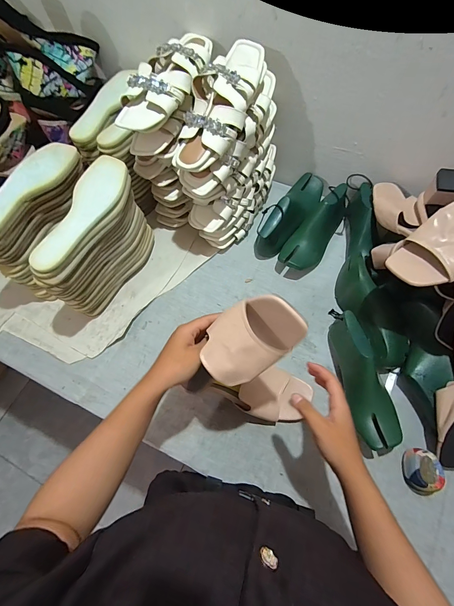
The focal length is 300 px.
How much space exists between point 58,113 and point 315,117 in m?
0.58

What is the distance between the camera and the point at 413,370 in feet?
1.72

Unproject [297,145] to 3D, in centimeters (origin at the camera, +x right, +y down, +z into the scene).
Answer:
(15.8, -35.5, 67.0)

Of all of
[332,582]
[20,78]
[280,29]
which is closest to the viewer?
[332,582]

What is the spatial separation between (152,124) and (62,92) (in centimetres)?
32.3

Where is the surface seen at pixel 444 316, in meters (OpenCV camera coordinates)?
(0.376, 0.024, 0.513)

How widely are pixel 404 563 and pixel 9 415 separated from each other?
1.52 metres

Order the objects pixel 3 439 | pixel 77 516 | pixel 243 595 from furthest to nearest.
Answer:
1. pixel 3 439
2. pixel 77 516
3. pixel 243 595

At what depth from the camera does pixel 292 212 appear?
0.64m

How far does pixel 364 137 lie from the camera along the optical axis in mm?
595

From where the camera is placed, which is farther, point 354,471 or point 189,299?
point 189,299

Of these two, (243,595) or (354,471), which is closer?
(243,595)

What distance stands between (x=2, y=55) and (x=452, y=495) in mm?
1121

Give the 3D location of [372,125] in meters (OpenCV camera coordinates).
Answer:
(0.279, -0.341, 0.571)

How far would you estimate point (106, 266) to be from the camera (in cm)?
57.9

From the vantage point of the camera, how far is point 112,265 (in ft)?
1.95

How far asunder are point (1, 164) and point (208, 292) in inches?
20.22

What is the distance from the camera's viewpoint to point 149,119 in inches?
19.49

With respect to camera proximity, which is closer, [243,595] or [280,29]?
[243,595]

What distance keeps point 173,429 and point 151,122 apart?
0.54m

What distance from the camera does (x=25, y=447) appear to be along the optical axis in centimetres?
118.6

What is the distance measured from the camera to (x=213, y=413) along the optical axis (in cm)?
55.1

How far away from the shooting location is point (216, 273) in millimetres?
680
